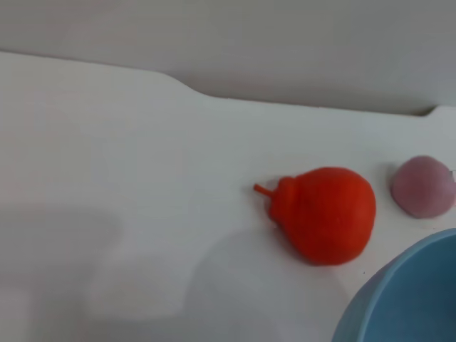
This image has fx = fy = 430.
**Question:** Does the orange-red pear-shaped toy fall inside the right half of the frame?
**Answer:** Yes

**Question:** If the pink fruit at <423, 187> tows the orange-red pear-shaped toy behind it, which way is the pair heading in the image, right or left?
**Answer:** Right

